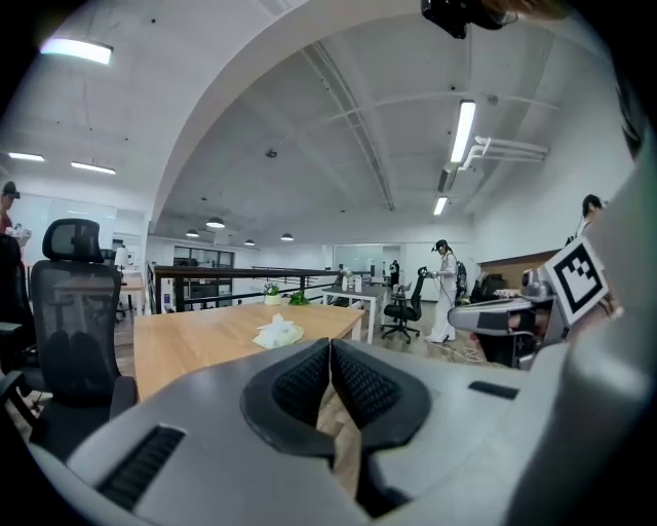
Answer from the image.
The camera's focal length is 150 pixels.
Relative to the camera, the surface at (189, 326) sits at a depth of 0.6 meters.
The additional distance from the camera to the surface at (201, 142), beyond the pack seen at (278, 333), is 1.6 meters.
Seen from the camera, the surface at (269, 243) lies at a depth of 6.3 meters.
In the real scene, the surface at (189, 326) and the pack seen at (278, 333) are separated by 0.5 meters, point to point.
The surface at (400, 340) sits 2.2 meters from the camera.
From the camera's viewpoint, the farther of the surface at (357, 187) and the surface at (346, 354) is the surface at (357, 187).
